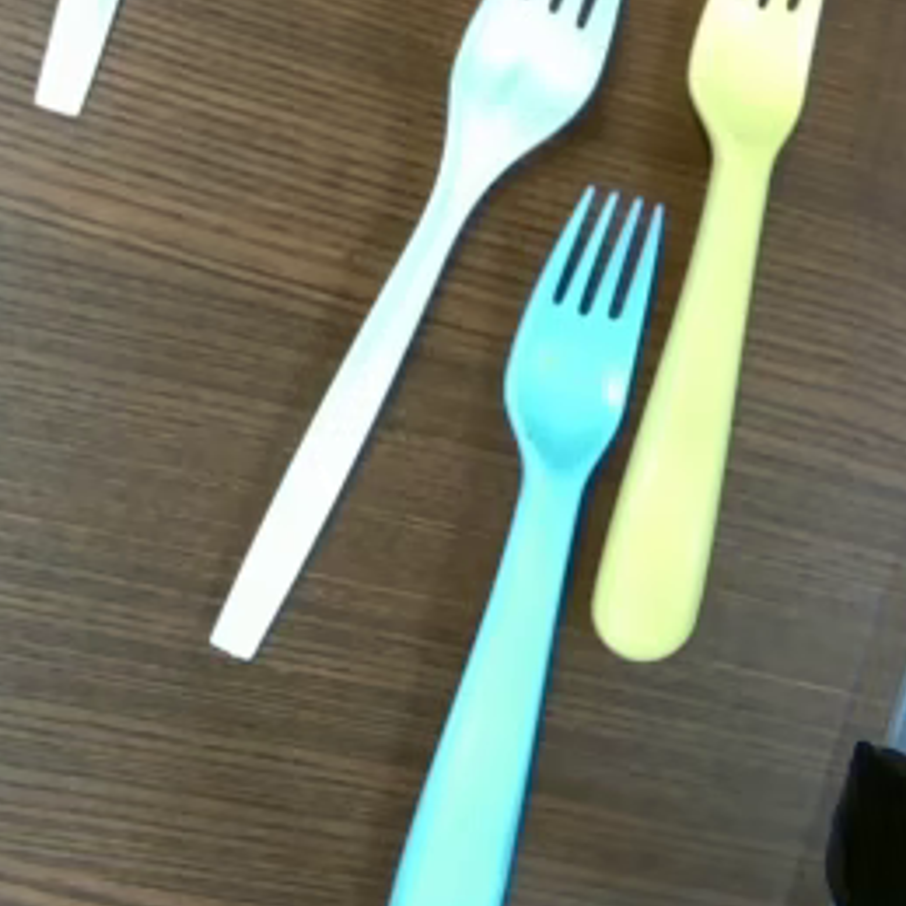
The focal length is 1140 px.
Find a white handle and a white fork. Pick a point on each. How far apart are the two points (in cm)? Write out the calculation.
White handle: at (358, 386), depth ≈ 22.6 cm
White fork: at (540, 36), depth ≈ 21.9 cm
Difference across the image ≈ 7.6 cm
Depth difference = 22.6 - 21.9 = 0.7 cm
Distance = √(difference across the image² + depth difference²) = √(7.6² + 0.7²) = 7.6 cm
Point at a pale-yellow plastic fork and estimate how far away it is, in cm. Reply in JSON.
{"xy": [764, 8], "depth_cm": 23.4}
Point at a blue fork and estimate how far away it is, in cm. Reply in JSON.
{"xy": [578, 341], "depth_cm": 22.9}
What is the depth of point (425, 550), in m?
0.229
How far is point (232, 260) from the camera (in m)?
0.225
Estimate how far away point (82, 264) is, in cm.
22.2
